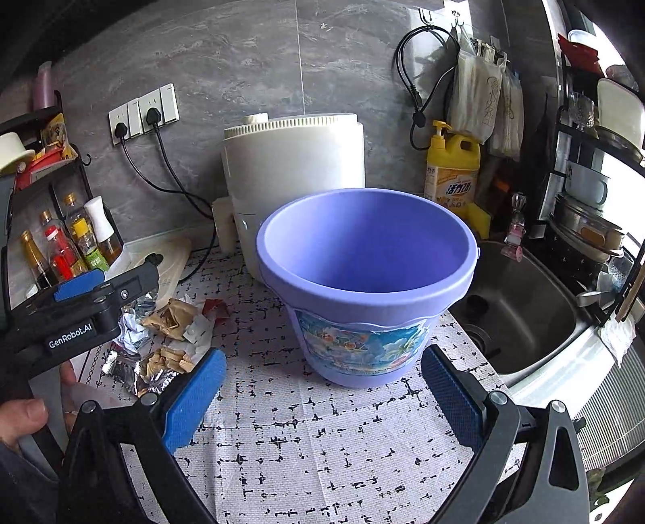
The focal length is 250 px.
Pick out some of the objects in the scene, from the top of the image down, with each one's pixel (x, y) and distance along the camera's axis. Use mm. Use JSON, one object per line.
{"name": "yellow detergent bottle", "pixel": [453, 163], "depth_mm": 452}
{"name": "white air fryer", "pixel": [269, 165], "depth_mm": 269}
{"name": "yellow sponge", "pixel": [477, 218], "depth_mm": 496}
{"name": "purple plastic bucket", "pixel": [364, 278], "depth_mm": 333}
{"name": "crumpled brown paper", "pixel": [172, 320], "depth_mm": 304}
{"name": "crumpled foil wrapper", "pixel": [124, 367], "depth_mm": 252}
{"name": "crumpled foil wrapper", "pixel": [160, 380], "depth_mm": 226}

